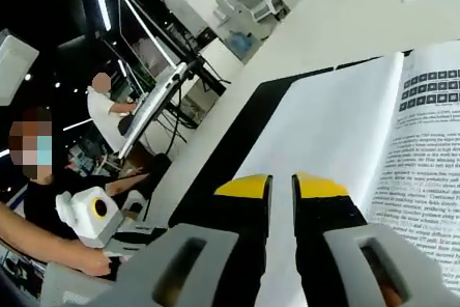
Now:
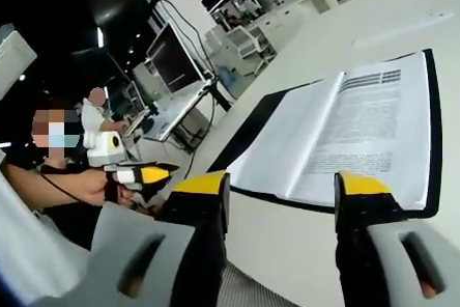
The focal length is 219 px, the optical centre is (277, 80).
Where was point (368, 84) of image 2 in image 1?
out of view
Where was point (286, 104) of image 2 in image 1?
[289, 110]
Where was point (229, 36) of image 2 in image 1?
[241, 0]
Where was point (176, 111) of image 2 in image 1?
[144, 112]
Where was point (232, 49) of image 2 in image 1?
[245, 13]
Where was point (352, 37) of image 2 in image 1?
out of view
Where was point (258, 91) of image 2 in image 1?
[255, 75]
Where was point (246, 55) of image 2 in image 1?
[260, 18]
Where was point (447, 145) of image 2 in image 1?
out of view
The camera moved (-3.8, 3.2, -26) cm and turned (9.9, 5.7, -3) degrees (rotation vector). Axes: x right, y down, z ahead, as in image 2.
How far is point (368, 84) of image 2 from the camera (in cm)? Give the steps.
Same point in image 1: out of view, so can't triangulate
Depth ~ 37.6 cm
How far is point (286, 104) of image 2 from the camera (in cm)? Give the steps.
Same point in image 1: (289, 110)
Lens distortion: small
Without the rotation = (289, 110) rotated by (-9.9, -5.7, 3) degrees = (265, 150)
Shift in y = 150 - 104 = 46 px
Pixels from centre = 150 - 80 = 70 px
Depth = (focal length * move down - pixels from centre * move ahead) / shift = (219 * 3.2 - 70 * (-26)) / 46 = (700.8 - (-1820)) / 46 = 2520.8 / 46 = 54.8 cm
